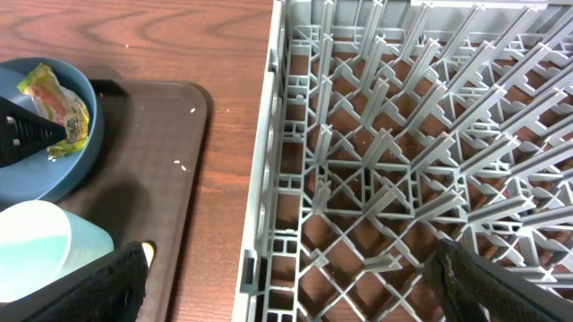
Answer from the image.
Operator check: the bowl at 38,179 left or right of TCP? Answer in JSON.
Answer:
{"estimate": "left"}
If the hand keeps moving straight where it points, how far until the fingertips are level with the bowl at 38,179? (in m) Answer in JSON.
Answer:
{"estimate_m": 0.222}
